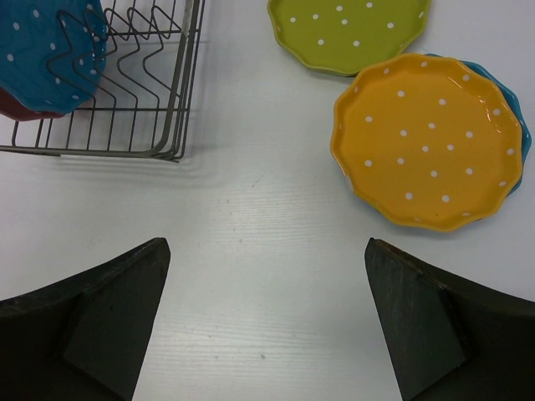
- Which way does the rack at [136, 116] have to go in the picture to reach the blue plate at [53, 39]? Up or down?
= up
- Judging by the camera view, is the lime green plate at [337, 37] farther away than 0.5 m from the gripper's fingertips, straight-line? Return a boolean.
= False
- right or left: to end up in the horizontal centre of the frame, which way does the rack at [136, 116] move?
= right
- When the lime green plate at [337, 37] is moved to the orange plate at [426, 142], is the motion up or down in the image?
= down
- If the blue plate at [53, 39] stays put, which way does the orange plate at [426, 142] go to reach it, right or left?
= left
